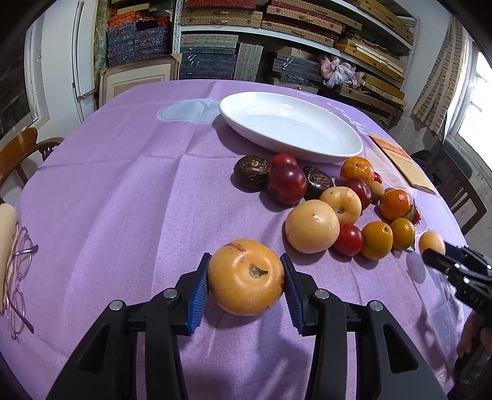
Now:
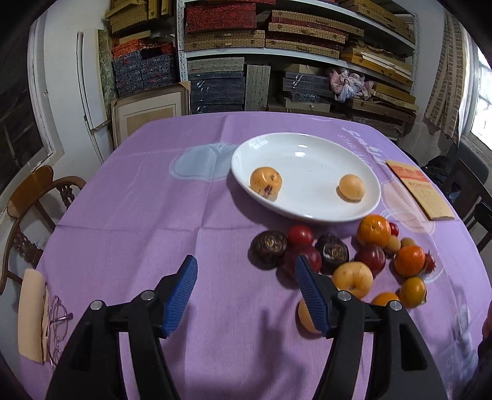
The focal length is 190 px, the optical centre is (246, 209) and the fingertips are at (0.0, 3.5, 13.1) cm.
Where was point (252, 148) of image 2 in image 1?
[240, 98]
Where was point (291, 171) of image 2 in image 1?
[275, 122]
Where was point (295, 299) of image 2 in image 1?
[281, 221]
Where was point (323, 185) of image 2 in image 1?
[307, 134]
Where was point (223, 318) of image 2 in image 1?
[201, 236]
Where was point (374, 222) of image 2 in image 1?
[358, 161]
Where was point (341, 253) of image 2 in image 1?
[326, 182]
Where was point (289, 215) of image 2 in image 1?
[274, 146]
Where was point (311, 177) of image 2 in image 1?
[295, 128]
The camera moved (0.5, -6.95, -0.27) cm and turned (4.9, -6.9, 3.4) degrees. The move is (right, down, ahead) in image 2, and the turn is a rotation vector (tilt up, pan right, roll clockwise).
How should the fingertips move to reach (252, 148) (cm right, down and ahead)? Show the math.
Same point in image 1: (240, 98)
Lens distortion: too large to triangulate
Depth ~ 34.9 cm
Right of the camera ~ 1.1 cm
Down from the camera ~ -11.6 cm
From the fingertips = (right, down, depth) - fingertips = (1.1, -11.6, 34.9) - (0.0, 3.5, 13.1) = (1.1, -15.1, 21.8) cm
If I closed now, would that point be between the fingertips? no
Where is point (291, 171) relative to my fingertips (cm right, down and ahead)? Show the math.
Same point in image 1: (275, 122)
Lens distortion: too large to triangulate
Depth ~ 32.9 cm
Right of the camera ~ 8.0 cm
Down from the camera ~ -6.9 cm
From the fingertips = (right, down, depth) - fingertips = (8.0, -6.9, 32.9) - (0.0, 3.5, 13.1) = (8.0, -10.4, 19.8) cm
If I closed now, would that point be between the fingertips? no
